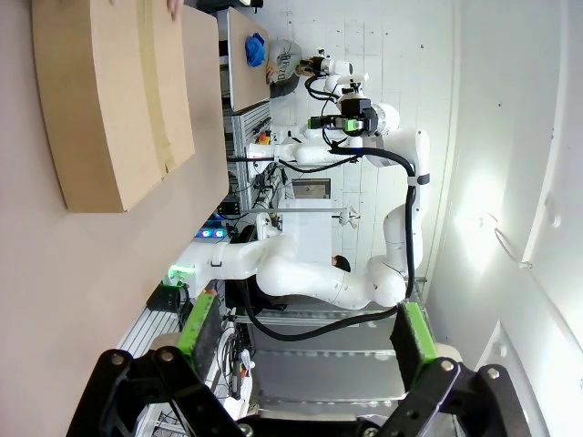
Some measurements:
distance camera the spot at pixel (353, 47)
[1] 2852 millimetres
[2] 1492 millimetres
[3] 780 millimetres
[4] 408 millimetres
1
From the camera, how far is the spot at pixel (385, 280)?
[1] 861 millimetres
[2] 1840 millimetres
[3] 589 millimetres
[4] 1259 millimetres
1
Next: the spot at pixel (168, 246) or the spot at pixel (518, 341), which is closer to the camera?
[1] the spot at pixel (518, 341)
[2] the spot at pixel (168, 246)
2
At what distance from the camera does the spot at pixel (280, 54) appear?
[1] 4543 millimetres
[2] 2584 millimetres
2
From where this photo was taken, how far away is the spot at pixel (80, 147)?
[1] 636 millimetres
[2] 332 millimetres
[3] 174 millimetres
2
